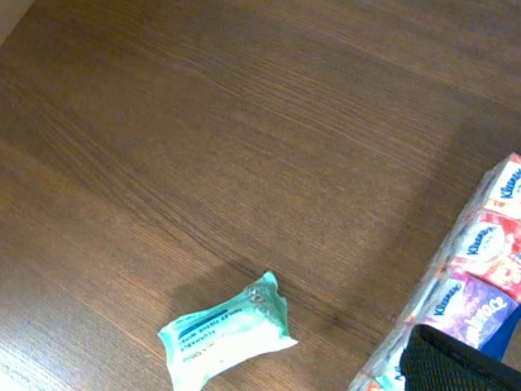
<question>With the tissue multipack as the goal, is the required motion of the teal wipes pack to the left or to the right in the image?</question>
<answer>right</answer>
<question>Is it true that advancing the gripper 300 millimetres would make its fingertips undershoot the tissue multipack? True or false?</question>
<answer>false</answer>
<question>In the image, should the teal wipes pack move up or down to reach the tissue multipack?</question>
<answer>up</answer>
